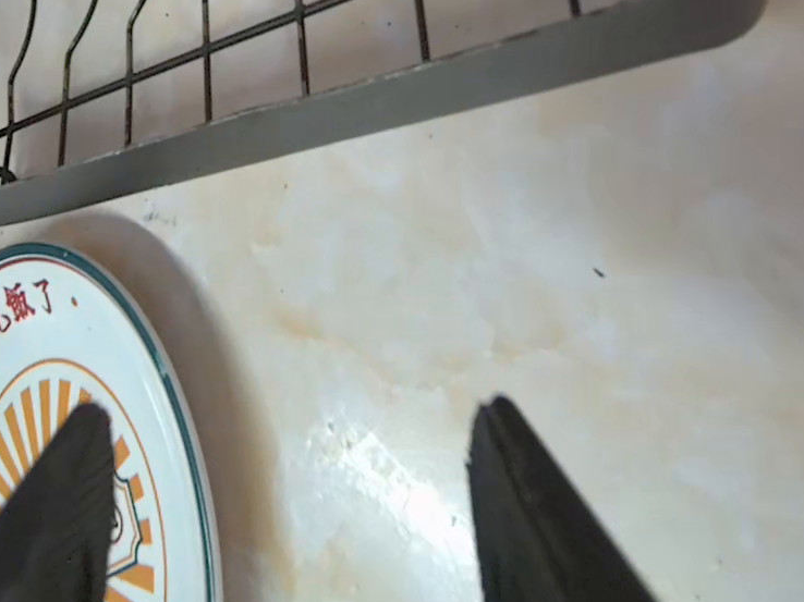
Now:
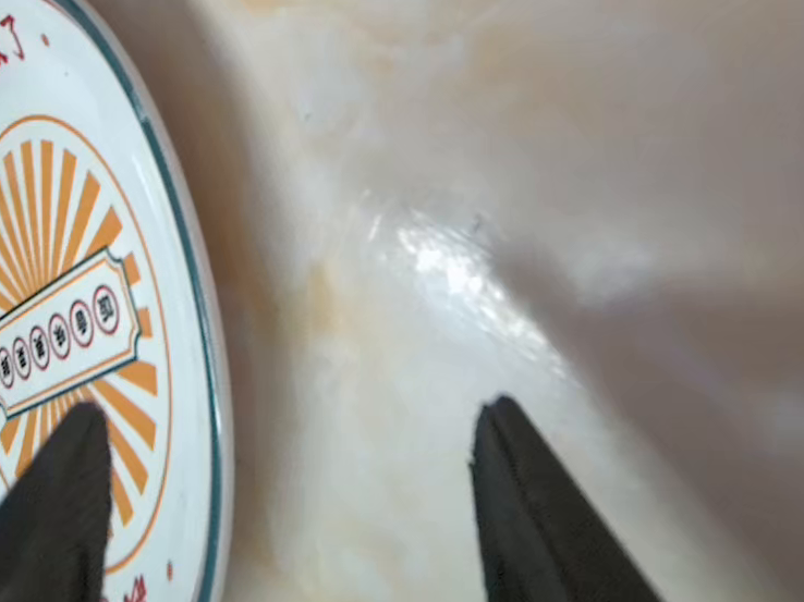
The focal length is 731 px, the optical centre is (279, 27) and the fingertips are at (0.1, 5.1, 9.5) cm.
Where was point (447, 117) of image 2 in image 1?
[432, 443]
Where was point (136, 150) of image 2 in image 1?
[153, 395]
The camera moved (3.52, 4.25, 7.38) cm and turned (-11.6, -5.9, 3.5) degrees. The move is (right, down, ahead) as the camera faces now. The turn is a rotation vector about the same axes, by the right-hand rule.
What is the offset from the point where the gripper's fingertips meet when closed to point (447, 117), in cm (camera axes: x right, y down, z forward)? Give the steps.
Match in image 1: (432, 443)
Lens distortion: small, but non-square pixels can throw off triangulation
Depth ≈ 12.3 cm
Right of the camera = (x - centre x) * depth / focal length = (447 - 279) * 12.3 / 731 = 2.8 cm
Down from the camera = (y - centre y) * depth / focal length = (117 - 27) * 12.3 / 731 = 1.5 cm
Offset = (right, down, depth) - fingertips = (2.8, 1.5, 12.3) - (0.1, 5.1, 9.5) = (2.7, -3.6, 2.8) cm
Would the fingertips close on that exact spot? no
